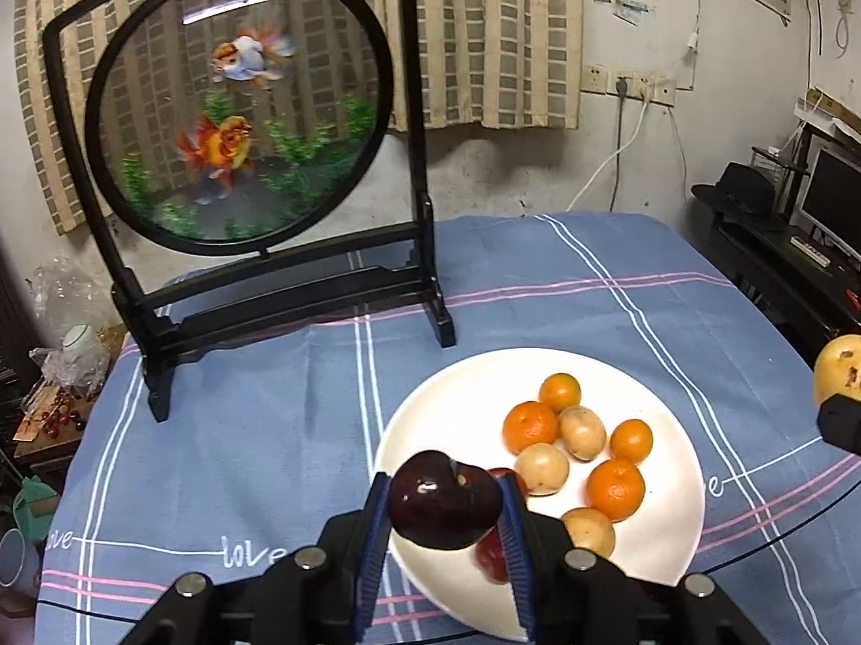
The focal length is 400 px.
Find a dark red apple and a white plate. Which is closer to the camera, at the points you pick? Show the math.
Dark red apple: at (444, 503), depth ≈ 10.2 cm
White plate: at (456, 411), depth ≈ 34.5 cm
Depths: 10.2 < 34.5
Closer: dark red apple
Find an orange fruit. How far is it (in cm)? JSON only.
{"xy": [616, 489], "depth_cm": 25.7}
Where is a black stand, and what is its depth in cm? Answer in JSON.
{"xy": [168, 344], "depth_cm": 39.7}
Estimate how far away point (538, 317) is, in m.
0.438
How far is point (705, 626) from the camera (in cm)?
5.1
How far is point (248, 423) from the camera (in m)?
0.357
